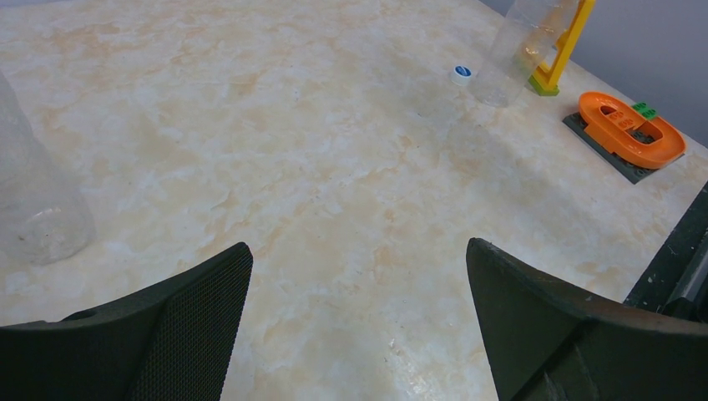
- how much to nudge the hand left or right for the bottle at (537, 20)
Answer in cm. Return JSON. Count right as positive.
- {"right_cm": 21.1}
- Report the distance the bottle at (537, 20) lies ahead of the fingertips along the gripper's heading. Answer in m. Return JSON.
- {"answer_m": 0.359}
